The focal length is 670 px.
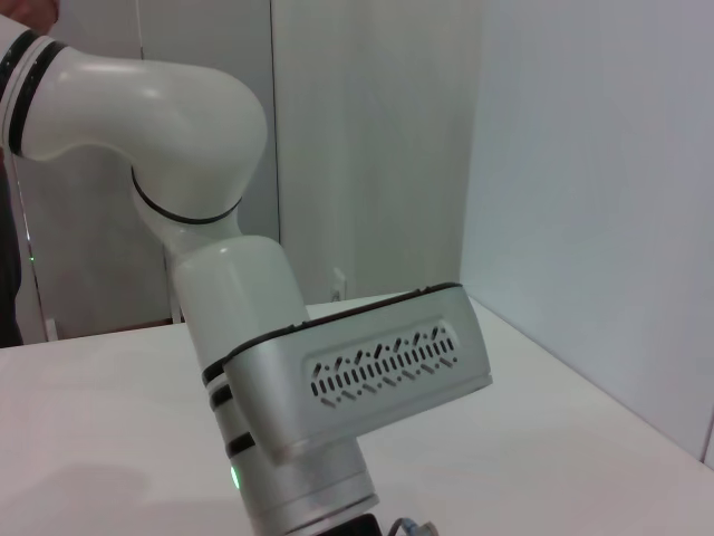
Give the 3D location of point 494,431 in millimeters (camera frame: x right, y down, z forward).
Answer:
(112, 138, 581)

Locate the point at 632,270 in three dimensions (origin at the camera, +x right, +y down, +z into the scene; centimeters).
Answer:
(23.4, 0.0, 59.4)

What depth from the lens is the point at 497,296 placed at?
0.79 meters

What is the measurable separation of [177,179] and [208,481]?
27.7 cm

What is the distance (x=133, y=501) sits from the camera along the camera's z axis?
19.13 inches

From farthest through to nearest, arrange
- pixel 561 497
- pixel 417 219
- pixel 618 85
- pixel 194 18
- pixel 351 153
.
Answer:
pixel 194 18 > pixel 351 153 > pixel 417 219 > pixel 618 85 > pixel 561 497

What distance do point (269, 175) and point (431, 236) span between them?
2.643ft

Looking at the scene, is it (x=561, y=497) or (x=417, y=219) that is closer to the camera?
(x=561, y=497)

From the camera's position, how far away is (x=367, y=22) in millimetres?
1380

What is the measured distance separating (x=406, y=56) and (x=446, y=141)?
209mm

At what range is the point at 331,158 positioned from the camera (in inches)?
63.77

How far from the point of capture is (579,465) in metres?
0.54

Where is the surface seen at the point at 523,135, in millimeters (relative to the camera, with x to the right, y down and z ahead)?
(167, -141, 712)

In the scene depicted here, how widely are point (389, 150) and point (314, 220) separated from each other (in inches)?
18.97

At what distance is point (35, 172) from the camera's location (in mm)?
1694

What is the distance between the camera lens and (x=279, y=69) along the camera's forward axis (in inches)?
73.40

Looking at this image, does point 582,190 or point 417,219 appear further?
point 417,219

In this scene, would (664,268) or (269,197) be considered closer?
(664,268)

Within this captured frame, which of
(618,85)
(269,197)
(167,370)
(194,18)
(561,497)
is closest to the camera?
(561,497)

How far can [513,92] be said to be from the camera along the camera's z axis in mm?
721

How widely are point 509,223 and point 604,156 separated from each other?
0.16 m

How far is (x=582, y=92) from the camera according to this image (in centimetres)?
62.6

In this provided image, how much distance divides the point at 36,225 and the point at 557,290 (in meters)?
1.48
